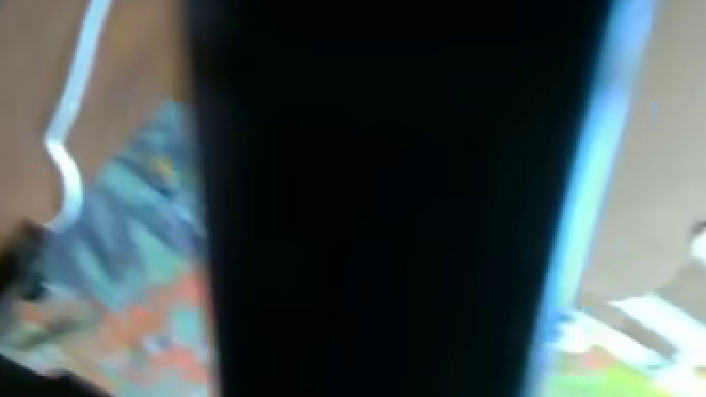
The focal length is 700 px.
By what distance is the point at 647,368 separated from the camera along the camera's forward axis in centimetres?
112.7

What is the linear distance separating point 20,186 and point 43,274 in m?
0.11

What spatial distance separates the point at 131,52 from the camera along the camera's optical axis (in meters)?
0.61

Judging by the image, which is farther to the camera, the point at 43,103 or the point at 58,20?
the point at 43,103

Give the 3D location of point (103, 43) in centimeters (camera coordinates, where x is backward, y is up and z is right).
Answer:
(-51.5, 11.7, -18.9)

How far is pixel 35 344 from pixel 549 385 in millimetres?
976

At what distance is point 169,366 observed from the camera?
1.30m

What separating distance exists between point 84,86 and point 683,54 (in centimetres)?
69.9

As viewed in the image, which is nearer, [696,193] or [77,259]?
[696,193]

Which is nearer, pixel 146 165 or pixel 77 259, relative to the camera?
pixel 146 165

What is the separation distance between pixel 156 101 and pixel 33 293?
0.33 metres

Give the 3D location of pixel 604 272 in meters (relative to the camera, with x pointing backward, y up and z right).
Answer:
(-1.043, -0.109, 0.369)

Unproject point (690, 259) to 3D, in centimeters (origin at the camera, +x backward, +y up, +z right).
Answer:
(-101.1, -8.7, 47.7)

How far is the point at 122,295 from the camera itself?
122.8 cm

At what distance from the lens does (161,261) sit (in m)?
1.17

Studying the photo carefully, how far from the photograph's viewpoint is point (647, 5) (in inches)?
33.07

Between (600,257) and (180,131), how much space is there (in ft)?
2.13

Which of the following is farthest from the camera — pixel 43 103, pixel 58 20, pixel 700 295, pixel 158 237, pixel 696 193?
pixel 158 237

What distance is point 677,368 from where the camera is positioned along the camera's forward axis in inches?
44.05

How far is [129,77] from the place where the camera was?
646 millimetres

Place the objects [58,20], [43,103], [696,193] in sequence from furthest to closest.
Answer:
[696,193] > [43,103] > [58,20]

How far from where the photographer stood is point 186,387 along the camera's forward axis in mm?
1327

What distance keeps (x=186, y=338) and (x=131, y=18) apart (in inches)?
32.20
